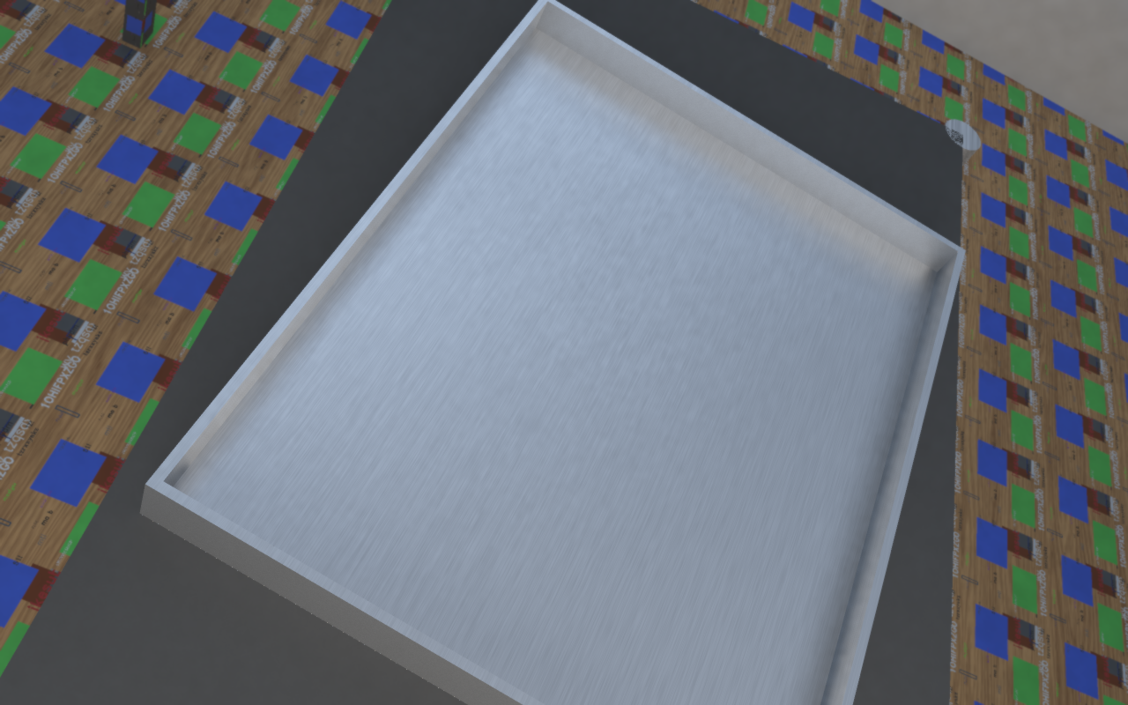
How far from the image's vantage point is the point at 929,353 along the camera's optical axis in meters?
0.494

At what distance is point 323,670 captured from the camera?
1.137 ft

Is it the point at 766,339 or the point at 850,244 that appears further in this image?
the point at 850,244

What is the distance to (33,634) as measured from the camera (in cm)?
32.3

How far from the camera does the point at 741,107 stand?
56.9 cm

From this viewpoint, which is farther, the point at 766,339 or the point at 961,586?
the point at 961,586

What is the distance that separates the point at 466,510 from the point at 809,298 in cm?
19.5

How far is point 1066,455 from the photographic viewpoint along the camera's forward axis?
2.617m

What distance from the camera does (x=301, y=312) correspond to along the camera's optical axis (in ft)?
1.295

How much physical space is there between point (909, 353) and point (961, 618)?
191.4cm

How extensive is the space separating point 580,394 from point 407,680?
4.96 inches

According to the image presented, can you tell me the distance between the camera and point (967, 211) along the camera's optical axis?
2987 mm

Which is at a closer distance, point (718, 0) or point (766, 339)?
point (766, 339)

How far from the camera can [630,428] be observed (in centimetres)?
43.3

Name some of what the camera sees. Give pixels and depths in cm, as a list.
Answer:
- tray (587,400): 43.3 cm

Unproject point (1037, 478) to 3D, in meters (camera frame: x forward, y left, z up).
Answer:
(2.543, -1.014, -0.269)

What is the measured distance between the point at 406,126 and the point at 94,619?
9.18 inches

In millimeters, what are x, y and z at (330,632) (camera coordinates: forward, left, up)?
(354, 69, -83)
